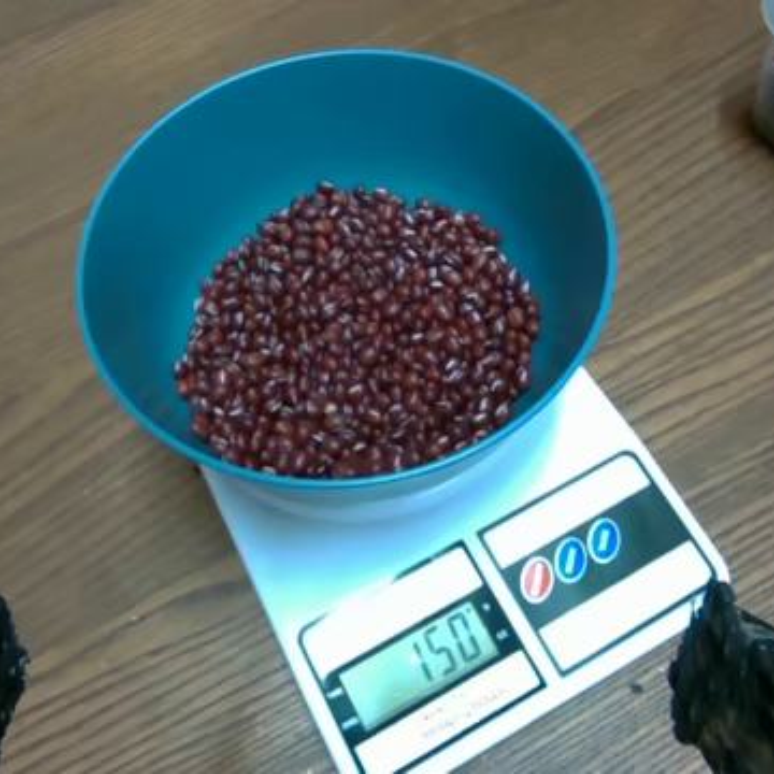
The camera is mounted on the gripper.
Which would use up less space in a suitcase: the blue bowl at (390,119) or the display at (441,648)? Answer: the display
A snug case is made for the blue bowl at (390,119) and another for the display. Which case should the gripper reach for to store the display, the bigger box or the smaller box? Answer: the smaller box
